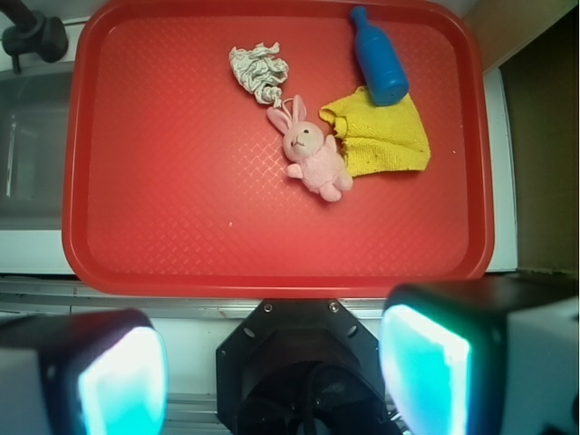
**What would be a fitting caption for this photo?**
A few small items resting on a red tray, seen from above.

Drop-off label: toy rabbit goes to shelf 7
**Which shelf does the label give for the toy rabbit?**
Shelf 7

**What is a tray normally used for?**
It is normally used for carrying or holding items such as food and dishes.

**What's the camera's distance to pixel x=236, y=214?**
around 11.1 inches

**If I'm looking through this camera, how far away is the yellow cloth located at x=381, y=140?**
around 10.6 inches

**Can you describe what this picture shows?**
A top-down view shows a red tray holding a pink toy rabbit, a blue bottle, a yellow cloth and a crumpled pale item, with two glowing gripper fingers at the bottom.

**Give the depth of pixel x=578, y=234 relative to the camera.**
around 9.0 inches

